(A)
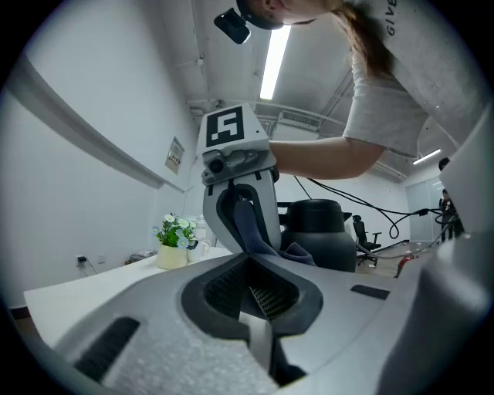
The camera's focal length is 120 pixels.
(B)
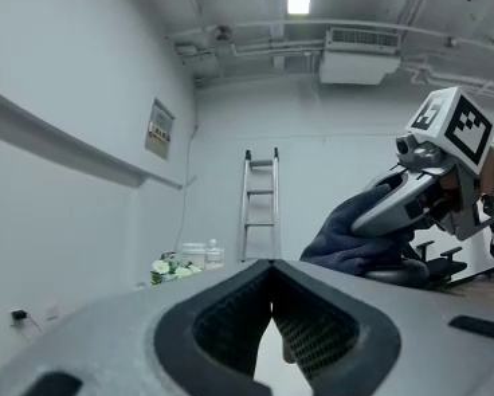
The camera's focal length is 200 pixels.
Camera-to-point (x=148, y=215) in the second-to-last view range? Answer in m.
1.37 metres

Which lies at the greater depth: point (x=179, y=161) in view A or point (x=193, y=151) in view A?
Point (x=193, y=151) in view A

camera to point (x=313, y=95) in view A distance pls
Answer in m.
1.74 metres

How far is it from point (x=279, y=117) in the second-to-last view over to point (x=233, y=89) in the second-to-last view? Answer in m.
1.07 metres

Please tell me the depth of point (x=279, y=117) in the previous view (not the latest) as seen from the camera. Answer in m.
2.04 metres

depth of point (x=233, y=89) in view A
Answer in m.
1.72 metres

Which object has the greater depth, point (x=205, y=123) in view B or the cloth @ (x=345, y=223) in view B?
Point (x=205, y=123) in view B

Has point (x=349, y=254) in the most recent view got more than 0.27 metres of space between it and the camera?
Nope

